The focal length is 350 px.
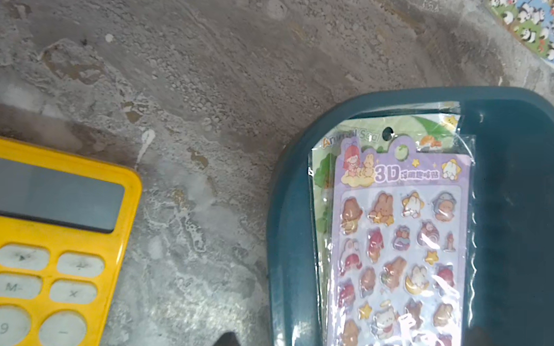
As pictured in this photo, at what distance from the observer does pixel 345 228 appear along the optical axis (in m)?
0.19

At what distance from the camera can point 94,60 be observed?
0.561ft

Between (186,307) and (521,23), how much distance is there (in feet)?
0.87

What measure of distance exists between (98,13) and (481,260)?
9.88 inches

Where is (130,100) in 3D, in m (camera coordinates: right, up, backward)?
(-0.064, 0.032, -0.176)

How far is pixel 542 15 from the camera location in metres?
0.21

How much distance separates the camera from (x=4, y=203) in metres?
0.16

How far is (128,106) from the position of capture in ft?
0.58

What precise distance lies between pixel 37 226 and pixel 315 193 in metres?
0.12

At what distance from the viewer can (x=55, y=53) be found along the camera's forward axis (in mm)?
168

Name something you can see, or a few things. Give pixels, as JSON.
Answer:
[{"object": "clear sleeve", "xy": [397, 287]}]

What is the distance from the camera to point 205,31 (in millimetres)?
176

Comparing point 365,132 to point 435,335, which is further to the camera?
point 435,335

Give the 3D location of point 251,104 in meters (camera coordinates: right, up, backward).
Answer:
(-0.011, 0.033, -0.185)

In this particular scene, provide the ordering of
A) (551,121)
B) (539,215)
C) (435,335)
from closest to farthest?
(551,121) → (539,215) → (435,335)

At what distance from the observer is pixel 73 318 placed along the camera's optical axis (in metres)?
0.17

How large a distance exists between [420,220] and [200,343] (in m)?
0.14
